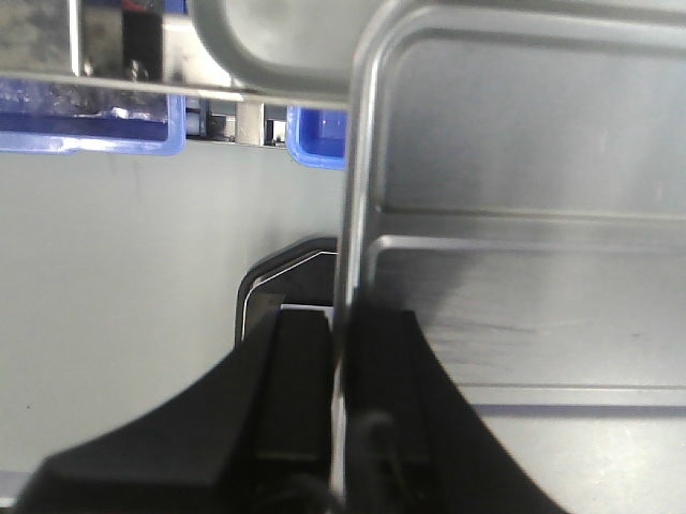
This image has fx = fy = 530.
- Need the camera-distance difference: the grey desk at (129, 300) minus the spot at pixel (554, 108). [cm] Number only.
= 74.4
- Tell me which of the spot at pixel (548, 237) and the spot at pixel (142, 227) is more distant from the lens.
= spot at pixel (142, 227)
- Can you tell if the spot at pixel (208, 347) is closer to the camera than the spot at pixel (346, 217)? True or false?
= false
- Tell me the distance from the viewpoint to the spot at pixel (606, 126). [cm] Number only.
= 11.8
